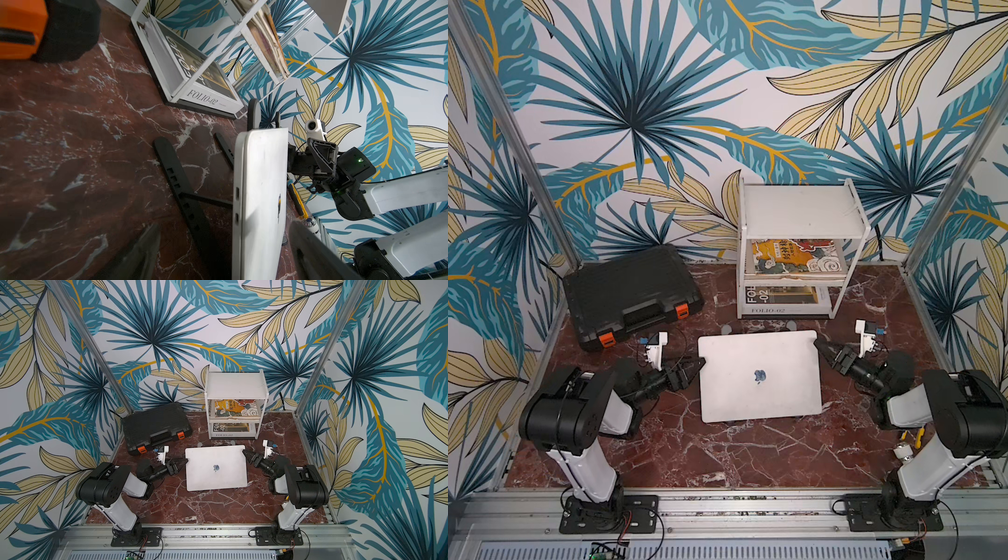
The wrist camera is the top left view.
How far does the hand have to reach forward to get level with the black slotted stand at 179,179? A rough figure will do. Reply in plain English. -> About 10 cm.
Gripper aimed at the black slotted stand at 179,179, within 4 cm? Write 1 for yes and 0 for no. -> 0
